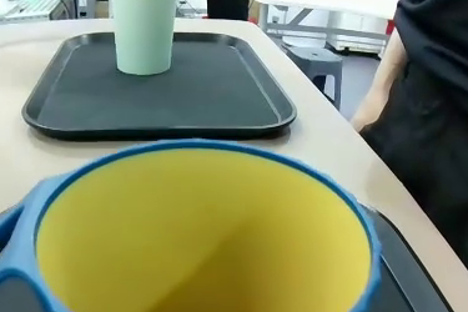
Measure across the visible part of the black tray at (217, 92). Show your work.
Real span: about 26.9 cm
Edges: (36, 87), (278, 85)
Span in pixels = sqrt((278 - 36)^2 + (87 - 85)^2) = 242 px
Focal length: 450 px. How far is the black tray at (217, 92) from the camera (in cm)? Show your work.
Distance from the camera = focal length * real span / span in pixels = 450 * 26.9 / 242 = 50.0 cm
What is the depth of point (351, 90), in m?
3.069
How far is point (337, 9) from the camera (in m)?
1.150
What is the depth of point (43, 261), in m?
0.097
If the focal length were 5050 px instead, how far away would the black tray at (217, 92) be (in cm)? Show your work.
Distance from the camera = focal length * real span / span in pixels = 5050 * 26.9 / 242 = 561.3 cm
